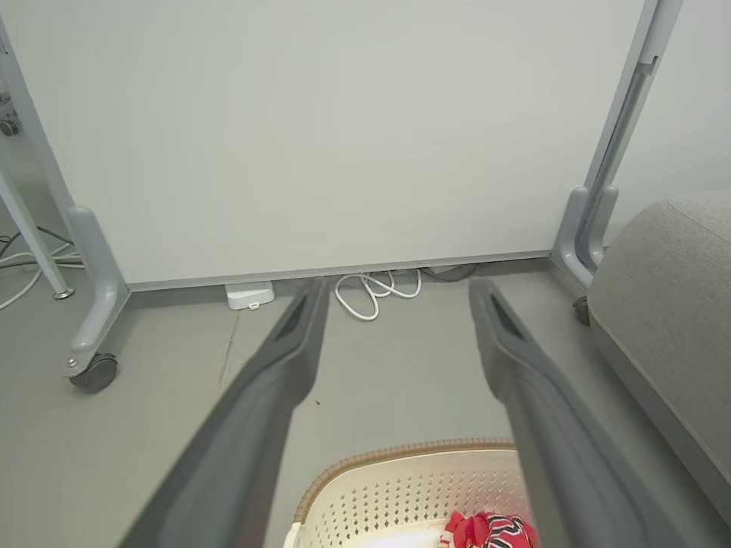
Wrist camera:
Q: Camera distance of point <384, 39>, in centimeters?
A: Point <384, 39> sits about 55.5 cm away.
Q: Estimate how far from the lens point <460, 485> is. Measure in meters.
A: 0.430 m.
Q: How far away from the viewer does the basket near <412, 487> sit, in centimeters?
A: Its depth is about 42.5 cm.
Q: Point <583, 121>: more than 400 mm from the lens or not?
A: yep
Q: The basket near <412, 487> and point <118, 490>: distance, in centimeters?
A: I get 40.1 cm.
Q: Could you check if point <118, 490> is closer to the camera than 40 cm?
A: nope
